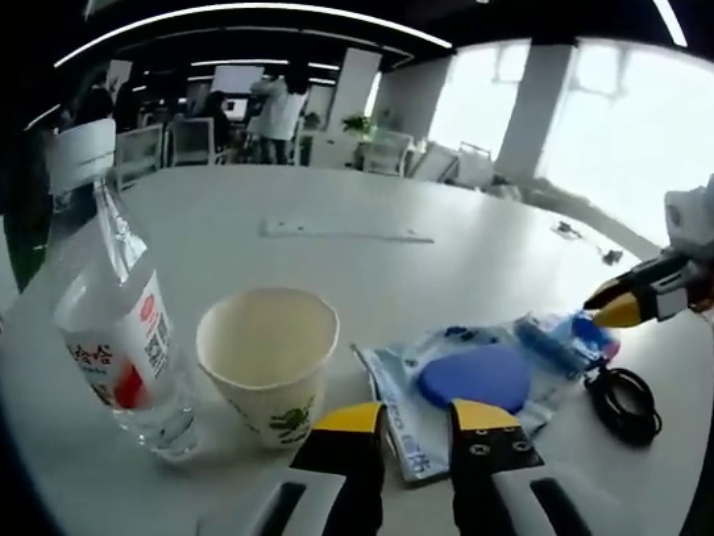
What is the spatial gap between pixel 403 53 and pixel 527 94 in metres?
3.186

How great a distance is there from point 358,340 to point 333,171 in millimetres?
773

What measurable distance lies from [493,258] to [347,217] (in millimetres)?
281

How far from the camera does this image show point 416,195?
0.788m

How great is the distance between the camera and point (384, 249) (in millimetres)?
418

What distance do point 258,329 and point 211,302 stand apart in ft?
0.457

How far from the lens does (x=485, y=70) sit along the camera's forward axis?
2.782m

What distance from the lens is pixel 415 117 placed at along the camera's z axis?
434.3 cm

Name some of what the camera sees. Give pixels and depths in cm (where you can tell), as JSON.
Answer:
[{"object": "coiled black cable", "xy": [623, 403]}, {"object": "blue-pad packet", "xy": [468, 379], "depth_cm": 19.7}, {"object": "broad white table", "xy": [395, 270], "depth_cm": 36.6}, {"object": "water bottle", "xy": [112, 329]}, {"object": "paper cup", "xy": [269, 362], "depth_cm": 16.0}]

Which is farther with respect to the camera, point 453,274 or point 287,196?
point 287,196

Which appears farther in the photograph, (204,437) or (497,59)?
(497,59)

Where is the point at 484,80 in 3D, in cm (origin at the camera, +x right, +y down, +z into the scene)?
(155.6, -257.1, 283.4)

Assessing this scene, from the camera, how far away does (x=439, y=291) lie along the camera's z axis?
1.098 ft

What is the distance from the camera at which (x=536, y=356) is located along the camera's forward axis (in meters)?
0.229

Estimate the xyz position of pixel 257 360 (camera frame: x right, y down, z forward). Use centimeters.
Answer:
(-6.2, 5.4, 15.5)

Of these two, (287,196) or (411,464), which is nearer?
(411,464)

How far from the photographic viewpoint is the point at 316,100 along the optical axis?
15.487 ft

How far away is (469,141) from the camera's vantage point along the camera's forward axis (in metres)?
3.182
